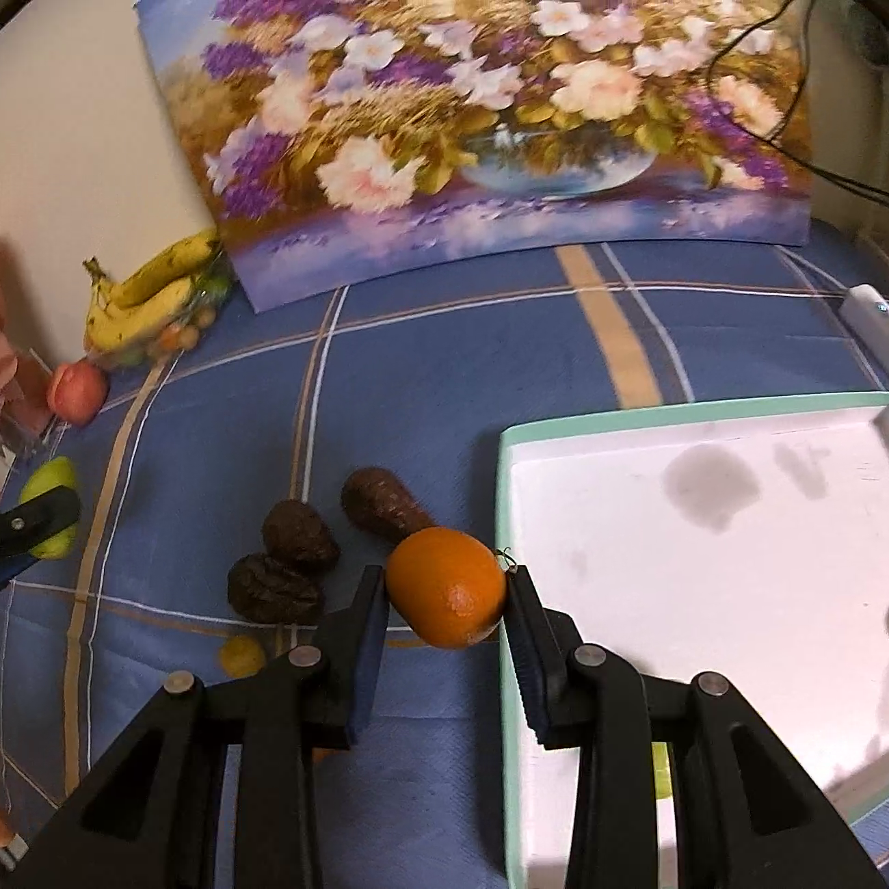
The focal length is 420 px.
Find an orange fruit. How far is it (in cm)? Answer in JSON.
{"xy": [444, 581], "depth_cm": 10.2}
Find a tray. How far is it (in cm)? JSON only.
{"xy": [760, 541], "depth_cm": 17.0}
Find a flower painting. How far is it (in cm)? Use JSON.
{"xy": [353, 140], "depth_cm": 25.6}
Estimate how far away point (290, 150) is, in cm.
25.8
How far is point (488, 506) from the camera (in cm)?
21.8
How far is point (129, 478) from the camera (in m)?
0.30
